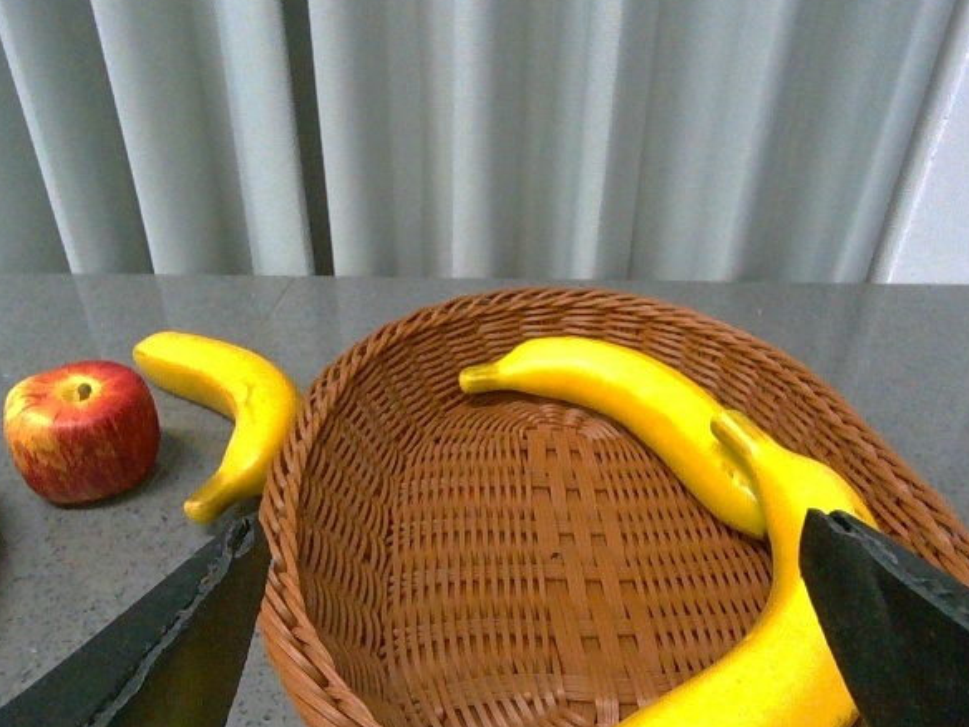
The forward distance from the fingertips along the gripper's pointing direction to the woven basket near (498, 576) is 12.7 centimeters.
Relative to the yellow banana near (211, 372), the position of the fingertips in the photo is lower.
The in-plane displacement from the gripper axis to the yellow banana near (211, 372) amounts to 15.7 centimeters left and 12.1 centimeters down.
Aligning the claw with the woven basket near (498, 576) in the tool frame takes 0.8 centimeters right and 14.4 centimeters down.
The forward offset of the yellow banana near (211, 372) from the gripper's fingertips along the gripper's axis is 26.4 centimeters.
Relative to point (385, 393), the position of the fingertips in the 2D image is lower.
